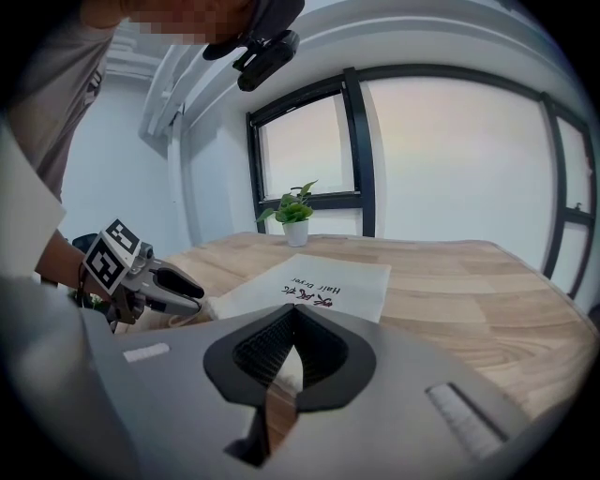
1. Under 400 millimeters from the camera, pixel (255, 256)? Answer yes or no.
no
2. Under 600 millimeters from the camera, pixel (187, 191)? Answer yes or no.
no
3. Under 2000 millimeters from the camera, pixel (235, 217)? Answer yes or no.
yes
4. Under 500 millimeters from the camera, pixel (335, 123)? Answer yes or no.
no
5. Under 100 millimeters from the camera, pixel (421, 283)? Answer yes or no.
no
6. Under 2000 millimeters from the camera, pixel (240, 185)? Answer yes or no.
yes
